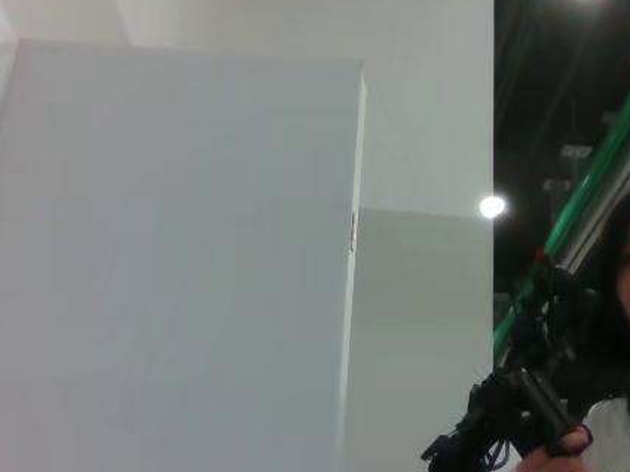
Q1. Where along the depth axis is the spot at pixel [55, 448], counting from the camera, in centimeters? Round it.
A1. 86 cm

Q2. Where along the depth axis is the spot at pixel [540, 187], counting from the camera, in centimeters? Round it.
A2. 558 cm

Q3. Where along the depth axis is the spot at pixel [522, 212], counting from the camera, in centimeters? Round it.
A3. 583 cm

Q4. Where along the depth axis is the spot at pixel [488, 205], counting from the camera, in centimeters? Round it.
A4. 215 cm

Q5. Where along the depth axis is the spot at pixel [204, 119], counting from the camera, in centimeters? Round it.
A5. 101 cm

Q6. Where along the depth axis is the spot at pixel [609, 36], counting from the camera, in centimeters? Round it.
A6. 441 cm

